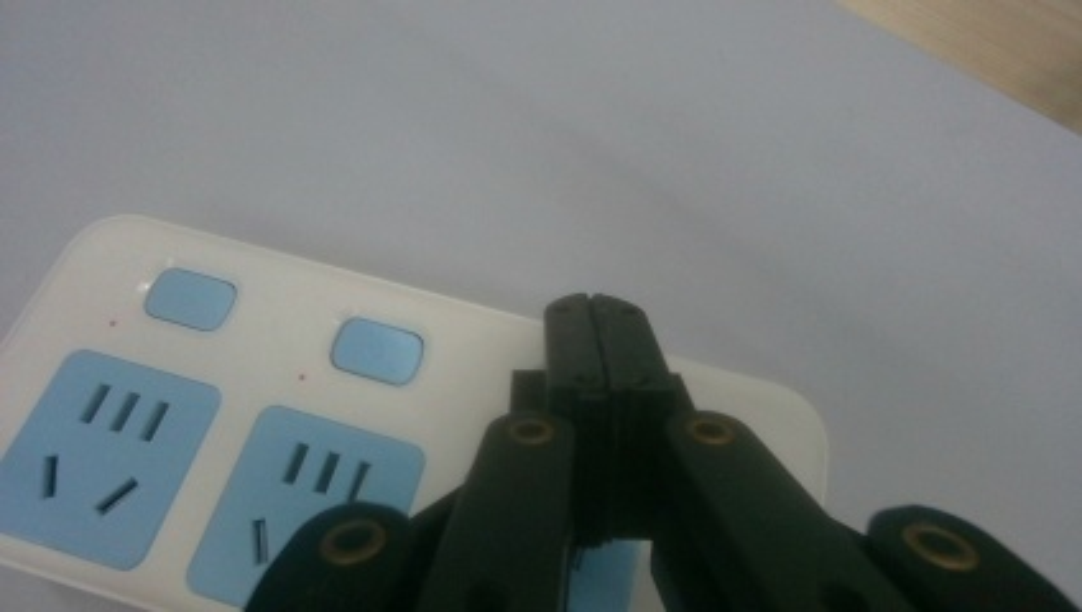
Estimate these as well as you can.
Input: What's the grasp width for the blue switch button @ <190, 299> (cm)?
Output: 1.1cm
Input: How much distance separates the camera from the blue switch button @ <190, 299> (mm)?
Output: 116mm
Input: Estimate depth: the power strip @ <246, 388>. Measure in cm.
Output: 10.9cm
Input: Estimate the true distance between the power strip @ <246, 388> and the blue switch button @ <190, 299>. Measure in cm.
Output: 2.5cm
